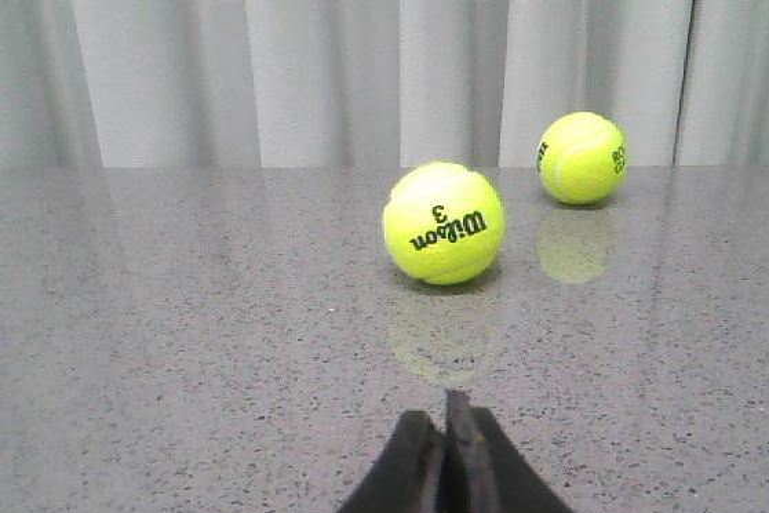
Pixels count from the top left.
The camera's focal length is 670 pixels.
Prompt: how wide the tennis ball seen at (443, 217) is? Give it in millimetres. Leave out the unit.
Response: 66

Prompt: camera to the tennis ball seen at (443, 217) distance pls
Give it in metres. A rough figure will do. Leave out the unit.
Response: 0.35

